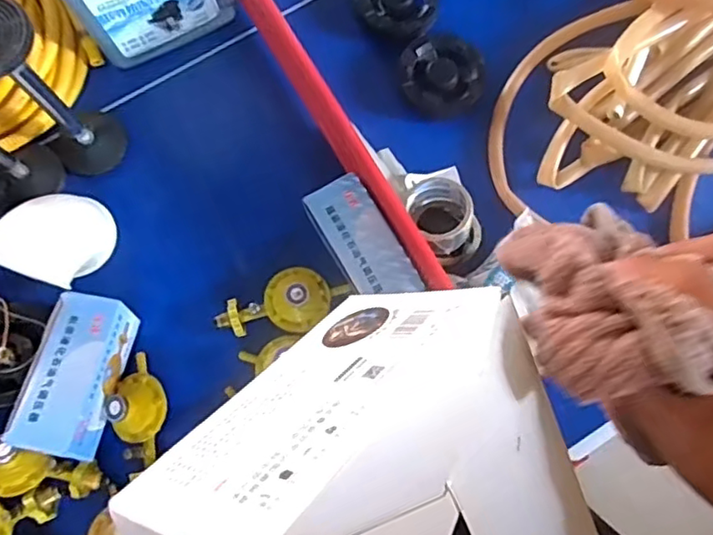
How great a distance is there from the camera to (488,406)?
0.953 feet

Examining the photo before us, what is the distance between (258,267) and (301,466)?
2.127 ft

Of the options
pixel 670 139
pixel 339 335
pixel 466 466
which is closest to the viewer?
pixel 466 466

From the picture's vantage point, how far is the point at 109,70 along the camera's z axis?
934 millimetres

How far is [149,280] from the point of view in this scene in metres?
0.858

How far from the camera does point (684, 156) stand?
0.813m

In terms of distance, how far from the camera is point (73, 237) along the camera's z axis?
32.84 inches

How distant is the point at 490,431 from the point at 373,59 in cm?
70.6

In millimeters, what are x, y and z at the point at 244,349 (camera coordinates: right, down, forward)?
(-147, 108, 820)

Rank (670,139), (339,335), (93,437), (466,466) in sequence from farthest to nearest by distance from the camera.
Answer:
(670,139) > (93,437) > (339,335) > (466,466)

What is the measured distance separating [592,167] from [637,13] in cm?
24.5

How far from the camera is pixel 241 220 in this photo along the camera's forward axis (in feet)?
2.899

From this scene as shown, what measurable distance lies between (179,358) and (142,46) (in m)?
0.446

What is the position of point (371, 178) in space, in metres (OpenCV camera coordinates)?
(0.019, -0.107, 0.735)

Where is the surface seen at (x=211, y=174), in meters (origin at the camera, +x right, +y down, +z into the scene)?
(-0.209, -0.135, 0.903)

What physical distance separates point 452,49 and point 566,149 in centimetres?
21.8

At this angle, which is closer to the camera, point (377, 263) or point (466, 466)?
point (466, 466)

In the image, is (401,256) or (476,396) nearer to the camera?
(476,396)

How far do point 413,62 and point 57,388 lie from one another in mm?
629

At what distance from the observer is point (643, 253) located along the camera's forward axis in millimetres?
314

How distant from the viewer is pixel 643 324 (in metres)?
0.284

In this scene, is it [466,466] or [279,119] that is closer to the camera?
[466,466]

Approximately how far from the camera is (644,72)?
838mm
